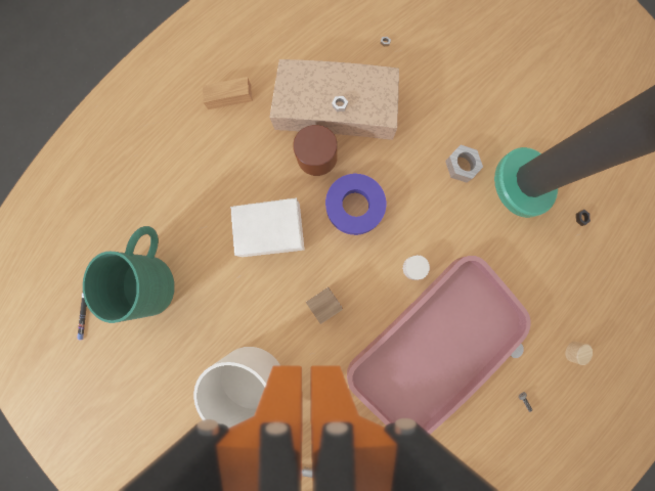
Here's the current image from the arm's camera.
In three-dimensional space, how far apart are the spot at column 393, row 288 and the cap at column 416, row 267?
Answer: 1.5 inches
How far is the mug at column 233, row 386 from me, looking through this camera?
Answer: 16.6 inches
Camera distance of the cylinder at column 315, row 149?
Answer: 15.9 inches
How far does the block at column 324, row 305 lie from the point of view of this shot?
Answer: 15.8 inches
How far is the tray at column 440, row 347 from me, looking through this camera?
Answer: 16.6 inches
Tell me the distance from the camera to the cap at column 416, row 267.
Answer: 16.3 inches
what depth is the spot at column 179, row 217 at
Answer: 17.5 inches
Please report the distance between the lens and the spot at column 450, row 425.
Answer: 16.3 inches
